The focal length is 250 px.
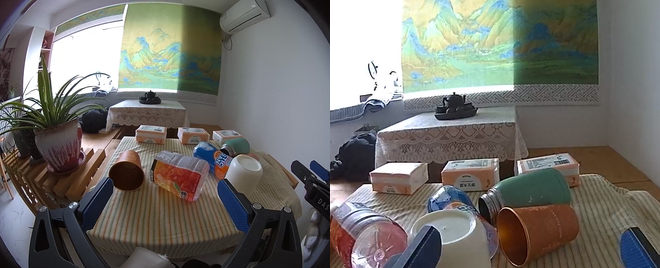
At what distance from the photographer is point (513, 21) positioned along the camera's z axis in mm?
1689

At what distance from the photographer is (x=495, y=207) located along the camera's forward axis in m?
0.317

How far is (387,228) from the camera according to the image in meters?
0.240

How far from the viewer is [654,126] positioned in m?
1.142

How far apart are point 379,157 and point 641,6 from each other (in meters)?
1.648

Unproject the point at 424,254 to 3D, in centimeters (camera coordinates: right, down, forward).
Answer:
(-3.1, 4.9, 9.4)

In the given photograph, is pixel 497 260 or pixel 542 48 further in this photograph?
pixel 542 48

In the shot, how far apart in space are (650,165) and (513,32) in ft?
4.148

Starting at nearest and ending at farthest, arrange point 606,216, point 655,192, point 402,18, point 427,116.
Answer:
1. point 606,216
2. point 655,192
3. point 427,116
4. point 402,18

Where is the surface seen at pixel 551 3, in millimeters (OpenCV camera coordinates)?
(377, -960, 1637)

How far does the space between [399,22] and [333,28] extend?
3.913 feet

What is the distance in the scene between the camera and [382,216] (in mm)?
251

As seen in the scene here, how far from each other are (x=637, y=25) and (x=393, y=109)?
181.0cm

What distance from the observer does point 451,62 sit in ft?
5.869

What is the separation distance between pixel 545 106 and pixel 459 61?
0.706 m

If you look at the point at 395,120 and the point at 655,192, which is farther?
the point at 395,120

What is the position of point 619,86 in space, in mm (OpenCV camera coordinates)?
(838, -346, 1557)

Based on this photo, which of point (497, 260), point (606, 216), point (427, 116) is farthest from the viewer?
point (427, 116)

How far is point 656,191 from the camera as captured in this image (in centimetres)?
105.8

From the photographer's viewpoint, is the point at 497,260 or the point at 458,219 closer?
the point at 458,219

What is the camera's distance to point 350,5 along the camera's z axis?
221.8cm

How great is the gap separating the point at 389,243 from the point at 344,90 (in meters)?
2.720

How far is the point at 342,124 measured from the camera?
196.7 centimetres
